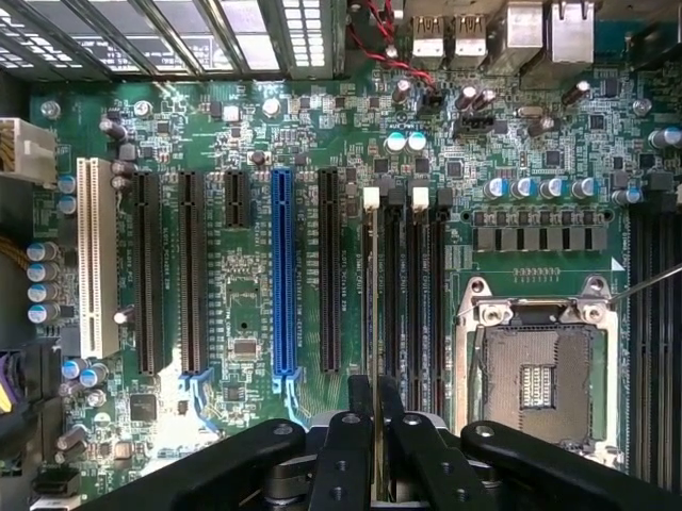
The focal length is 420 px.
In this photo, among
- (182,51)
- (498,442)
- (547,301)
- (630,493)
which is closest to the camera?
(630,493)

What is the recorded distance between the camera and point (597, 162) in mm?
192

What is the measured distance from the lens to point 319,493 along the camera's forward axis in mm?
74

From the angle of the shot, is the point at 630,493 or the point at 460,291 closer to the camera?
the point at 630,493

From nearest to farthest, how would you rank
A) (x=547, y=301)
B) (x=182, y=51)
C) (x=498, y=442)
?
(x=498, y=442) → (x=182, y=51) → (x=547, y=301)

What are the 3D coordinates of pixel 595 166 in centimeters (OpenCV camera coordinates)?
(11.8, -4.3, 19.2)

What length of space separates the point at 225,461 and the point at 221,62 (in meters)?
0.16

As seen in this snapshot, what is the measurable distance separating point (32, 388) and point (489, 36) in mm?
242

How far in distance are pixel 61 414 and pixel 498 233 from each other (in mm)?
216

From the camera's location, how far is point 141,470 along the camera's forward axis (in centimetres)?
19.4

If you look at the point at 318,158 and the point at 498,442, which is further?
the point at 318,158

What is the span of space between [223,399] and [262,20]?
0.16 meters

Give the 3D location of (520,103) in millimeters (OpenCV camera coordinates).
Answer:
(83, -72, 191)

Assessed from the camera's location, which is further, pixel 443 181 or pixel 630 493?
pixel 443 181

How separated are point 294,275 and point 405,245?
52mm

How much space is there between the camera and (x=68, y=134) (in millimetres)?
189

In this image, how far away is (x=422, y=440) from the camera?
9.8 cm

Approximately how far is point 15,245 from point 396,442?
0.607ft

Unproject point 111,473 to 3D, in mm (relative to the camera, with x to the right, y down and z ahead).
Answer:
(-107, 99, 193)

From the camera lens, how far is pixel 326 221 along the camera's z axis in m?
0.18

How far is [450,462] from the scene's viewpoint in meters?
0.09

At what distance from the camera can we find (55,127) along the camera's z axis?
189 mm

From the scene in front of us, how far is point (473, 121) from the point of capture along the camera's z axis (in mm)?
184
